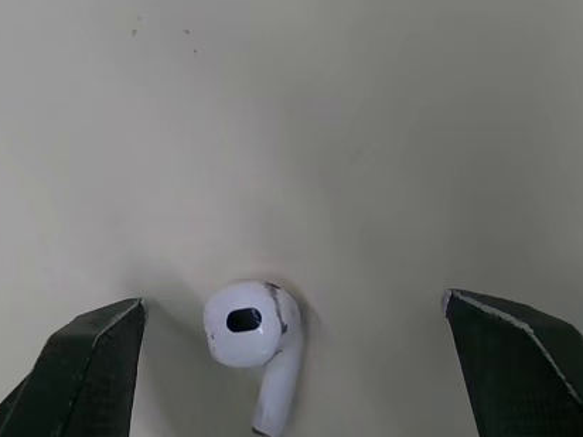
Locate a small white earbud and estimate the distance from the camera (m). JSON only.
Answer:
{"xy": [254, 337], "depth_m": 0.099}

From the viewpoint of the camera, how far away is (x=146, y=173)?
0.341 ft

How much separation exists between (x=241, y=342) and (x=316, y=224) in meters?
0.026

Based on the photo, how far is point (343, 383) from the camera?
0.108 m

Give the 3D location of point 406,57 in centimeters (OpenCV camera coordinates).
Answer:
(2.0, -2.8, 10.1)

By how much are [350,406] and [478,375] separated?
2.9cm

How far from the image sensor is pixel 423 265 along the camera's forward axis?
104 mm

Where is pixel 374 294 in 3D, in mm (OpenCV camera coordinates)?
(16, 15, 105)

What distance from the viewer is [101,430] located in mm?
71

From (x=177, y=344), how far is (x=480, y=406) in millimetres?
57

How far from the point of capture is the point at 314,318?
0.107 m

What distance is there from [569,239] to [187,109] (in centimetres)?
7.4

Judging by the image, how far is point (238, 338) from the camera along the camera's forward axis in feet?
0.324

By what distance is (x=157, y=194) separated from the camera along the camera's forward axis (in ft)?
0.343

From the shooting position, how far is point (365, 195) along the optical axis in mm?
103
